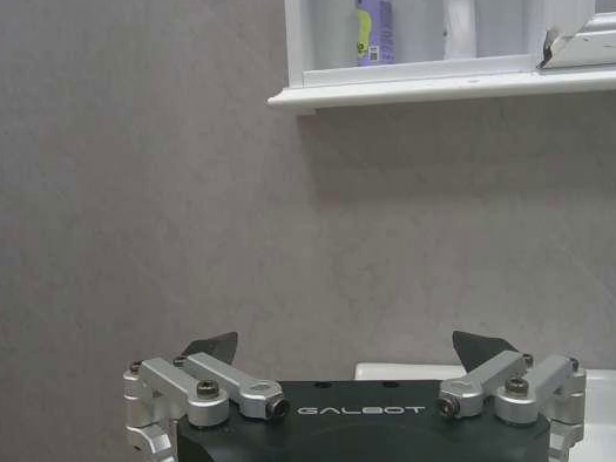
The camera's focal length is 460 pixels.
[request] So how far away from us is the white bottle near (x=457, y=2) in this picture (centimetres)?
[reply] Approximately 53.0 centimetres.
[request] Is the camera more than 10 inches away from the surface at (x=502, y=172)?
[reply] Yes.
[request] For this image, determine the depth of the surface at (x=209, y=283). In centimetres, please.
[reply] Approximately 73.0 centimetres.
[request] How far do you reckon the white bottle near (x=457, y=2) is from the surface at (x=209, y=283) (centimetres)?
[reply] Approximately 51.6 centimetres.
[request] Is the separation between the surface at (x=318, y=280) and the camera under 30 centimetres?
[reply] No.
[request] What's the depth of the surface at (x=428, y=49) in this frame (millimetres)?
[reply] Approximately 598 millimetres.
